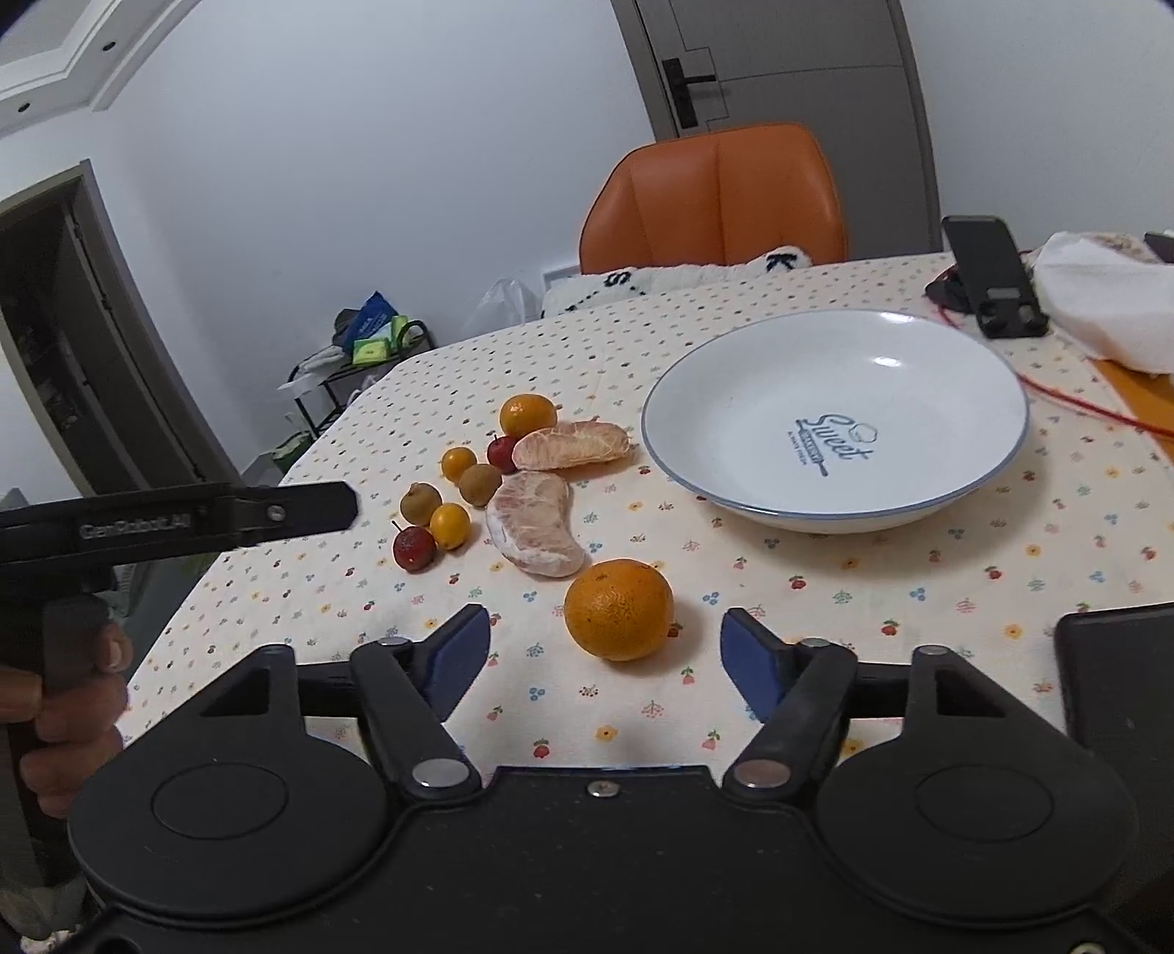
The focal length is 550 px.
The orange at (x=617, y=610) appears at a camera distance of 19.7 cm.
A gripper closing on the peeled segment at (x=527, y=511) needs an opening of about 4.2 cm.
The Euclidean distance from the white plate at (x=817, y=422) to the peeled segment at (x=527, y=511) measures 16.9 cm.
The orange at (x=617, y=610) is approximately 4.2 cm in width.
